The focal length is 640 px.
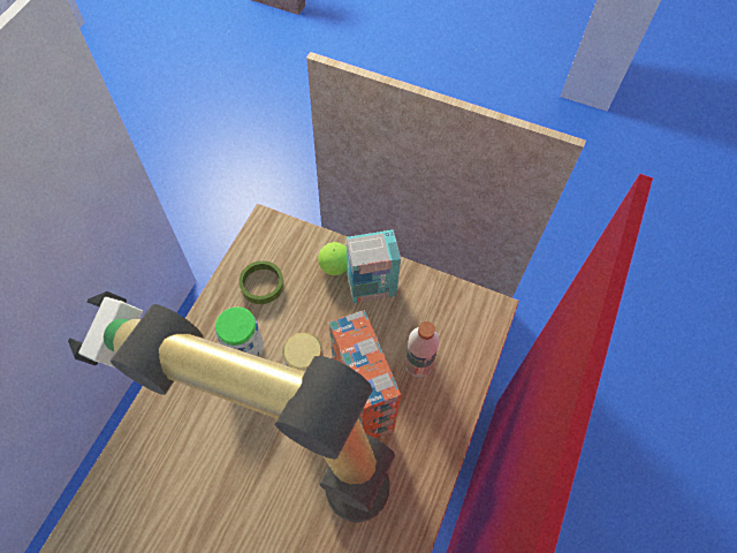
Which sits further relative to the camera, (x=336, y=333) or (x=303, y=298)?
(x=303, y=298)

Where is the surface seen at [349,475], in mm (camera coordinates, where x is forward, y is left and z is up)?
(930, 28, -289)

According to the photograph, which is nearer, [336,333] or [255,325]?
[336,333]

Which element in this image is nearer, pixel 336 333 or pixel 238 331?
pixel 336 333

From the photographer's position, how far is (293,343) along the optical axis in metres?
1.176

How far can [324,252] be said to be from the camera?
1329mm

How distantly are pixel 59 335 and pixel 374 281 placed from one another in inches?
30.33

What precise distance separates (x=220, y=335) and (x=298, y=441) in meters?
0.435

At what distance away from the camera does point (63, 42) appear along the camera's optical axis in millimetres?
1176

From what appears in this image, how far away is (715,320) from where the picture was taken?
80.19 inches

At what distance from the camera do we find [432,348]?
3.790 ft

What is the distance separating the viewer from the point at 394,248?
48.24 inches

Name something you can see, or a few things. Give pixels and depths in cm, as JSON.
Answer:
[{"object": "box", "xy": [373, 265], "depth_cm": 121.5}, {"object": "jar", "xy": [240, 331], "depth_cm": 118.9}]

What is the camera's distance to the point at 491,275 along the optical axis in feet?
6.231

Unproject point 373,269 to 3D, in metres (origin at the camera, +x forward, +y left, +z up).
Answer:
(1.227, -0.010, 0.014)

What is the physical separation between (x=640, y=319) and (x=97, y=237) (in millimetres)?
1608

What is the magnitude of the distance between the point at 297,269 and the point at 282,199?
0.906m

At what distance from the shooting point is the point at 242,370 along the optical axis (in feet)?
2.676
